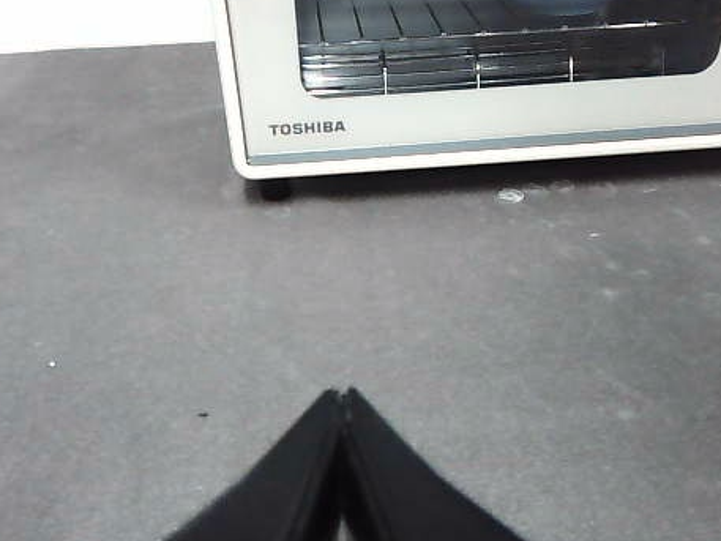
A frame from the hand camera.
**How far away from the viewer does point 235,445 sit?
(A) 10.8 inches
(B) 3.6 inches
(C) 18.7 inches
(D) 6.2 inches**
A

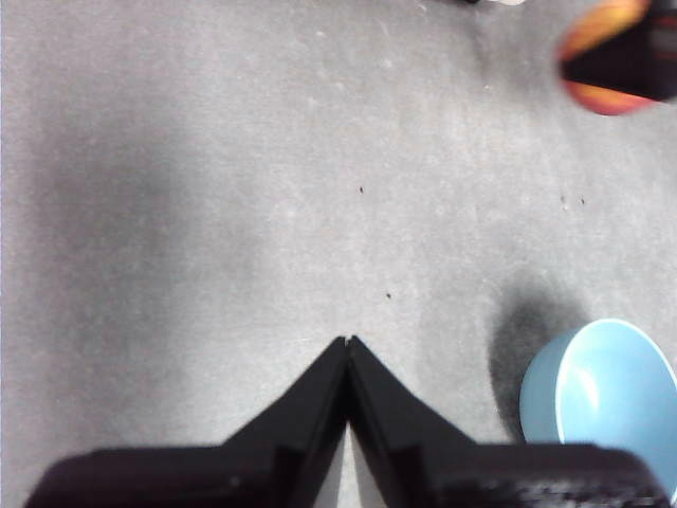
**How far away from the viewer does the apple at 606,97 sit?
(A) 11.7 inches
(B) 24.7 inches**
A

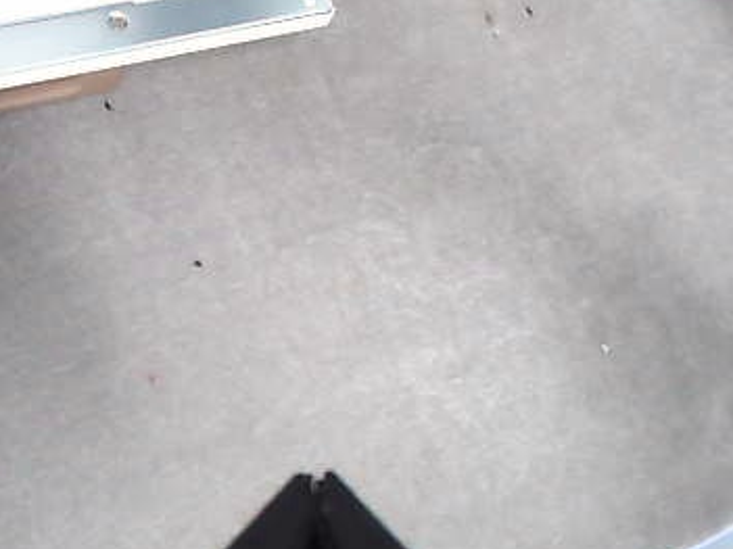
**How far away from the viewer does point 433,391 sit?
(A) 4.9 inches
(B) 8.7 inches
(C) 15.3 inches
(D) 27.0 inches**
C

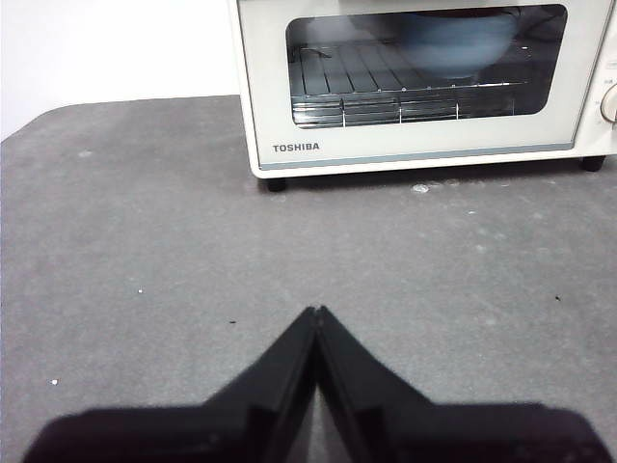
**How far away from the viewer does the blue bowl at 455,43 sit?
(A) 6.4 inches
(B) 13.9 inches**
B

